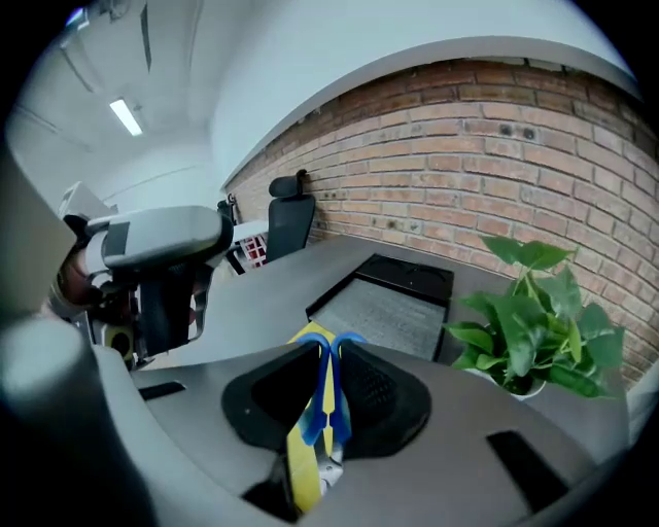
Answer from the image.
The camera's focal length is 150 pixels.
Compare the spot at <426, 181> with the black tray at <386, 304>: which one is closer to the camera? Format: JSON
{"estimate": "black tray at <386, 304>"}

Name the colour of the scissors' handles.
Blue

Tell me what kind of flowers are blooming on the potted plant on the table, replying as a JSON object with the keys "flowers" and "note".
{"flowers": null, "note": "The potted plant has no visible flowers, only green leaves."}

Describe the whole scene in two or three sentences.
A gripper with black fingers is over a grey table, with a pair of scissors and something yellow between its fingers. A black tray and a leafy potted plant sit further back on the table, in front of a brick wall. On the left there is another grey and black device, with an office chair in the background.

